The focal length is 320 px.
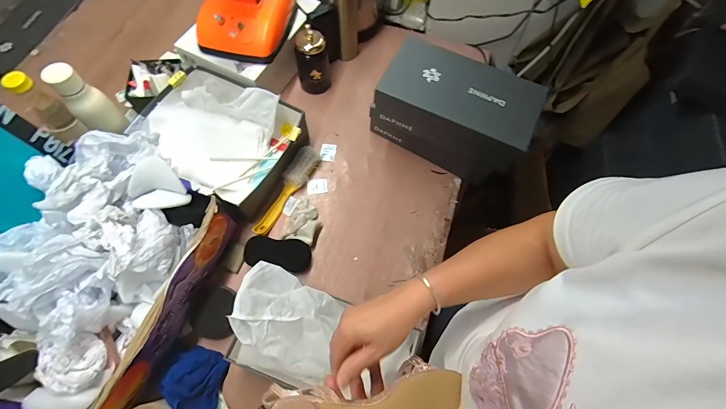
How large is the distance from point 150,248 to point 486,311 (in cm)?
51.1

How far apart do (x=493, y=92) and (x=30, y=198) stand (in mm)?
813

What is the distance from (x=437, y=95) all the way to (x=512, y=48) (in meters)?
0.438

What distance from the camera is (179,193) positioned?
1.857 ft

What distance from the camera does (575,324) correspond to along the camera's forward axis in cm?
23.7

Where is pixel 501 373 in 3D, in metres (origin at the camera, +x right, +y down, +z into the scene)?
(0.119, 0.146, 0.278)

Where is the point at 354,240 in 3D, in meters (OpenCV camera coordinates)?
(-0.018, 0.077, 0.694)

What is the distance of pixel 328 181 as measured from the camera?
746 millimetres

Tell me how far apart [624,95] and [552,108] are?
161mm

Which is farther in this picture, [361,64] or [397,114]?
[361,64]

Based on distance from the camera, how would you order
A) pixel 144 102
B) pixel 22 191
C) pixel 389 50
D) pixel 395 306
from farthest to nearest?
1. pixel 389 50
2. pixel 144 102
3. pixel 22 191
4. pixel 395 306

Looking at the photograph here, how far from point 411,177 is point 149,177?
0.520m

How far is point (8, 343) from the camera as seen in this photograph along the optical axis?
491mm

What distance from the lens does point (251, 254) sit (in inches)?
25.70

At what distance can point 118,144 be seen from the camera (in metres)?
0.556

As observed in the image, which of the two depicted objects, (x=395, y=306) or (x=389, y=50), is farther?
(x=389, y=50)

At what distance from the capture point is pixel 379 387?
408mm

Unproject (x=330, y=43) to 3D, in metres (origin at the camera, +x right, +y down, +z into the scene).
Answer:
(-0.083, -0.407, 0.820)

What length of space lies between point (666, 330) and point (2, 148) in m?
0.795

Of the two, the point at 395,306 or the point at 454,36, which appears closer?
the point at 395,306

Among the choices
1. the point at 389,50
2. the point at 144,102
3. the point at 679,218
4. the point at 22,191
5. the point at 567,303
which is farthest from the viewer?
the point at 389,50

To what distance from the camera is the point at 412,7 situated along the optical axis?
0.908 m

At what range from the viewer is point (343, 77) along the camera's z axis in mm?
858
